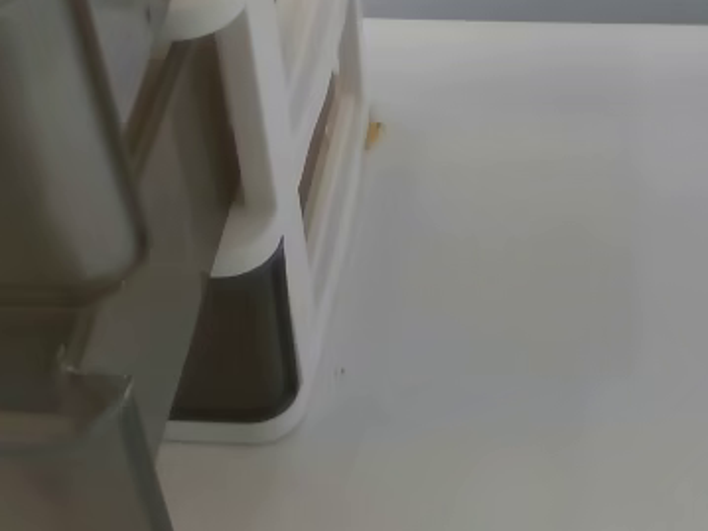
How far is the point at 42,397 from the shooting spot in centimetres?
25.0

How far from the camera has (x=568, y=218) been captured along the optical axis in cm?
52.1

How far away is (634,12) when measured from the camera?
75.7 centimetres

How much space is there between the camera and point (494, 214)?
52.5cm

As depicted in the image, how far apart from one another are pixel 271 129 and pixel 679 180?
0.240m

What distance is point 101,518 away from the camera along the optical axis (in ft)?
0.843

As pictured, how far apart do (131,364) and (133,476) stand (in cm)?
3.1

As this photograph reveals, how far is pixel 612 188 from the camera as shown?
534 millimetres

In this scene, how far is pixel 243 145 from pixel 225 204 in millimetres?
19

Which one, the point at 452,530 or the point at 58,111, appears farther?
the point at 452,530

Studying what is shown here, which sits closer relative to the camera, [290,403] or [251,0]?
[251,0]

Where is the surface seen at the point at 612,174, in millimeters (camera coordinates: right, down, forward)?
(116, -41, 540)

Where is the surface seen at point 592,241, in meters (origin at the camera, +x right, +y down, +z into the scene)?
(0.102, -0.010, 0.511)

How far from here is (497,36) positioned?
0.612 metres

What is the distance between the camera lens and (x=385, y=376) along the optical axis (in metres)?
0.466

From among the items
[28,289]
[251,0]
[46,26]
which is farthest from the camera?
[251,0]

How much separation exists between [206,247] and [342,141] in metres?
0.174

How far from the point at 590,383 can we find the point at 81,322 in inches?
10.10

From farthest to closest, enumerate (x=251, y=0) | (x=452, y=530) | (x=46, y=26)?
(x=452, y=530) > (x=251, y=0) > (x=46, y=26)

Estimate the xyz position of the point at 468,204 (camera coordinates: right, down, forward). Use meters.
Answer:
(0.050, -0.027, 0.530)

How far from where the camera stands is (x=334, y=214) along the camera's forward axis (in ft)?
1.631

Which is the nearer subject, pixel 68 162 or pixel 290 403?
pixel 68 162

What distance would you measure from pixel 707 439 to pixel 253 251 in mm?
188
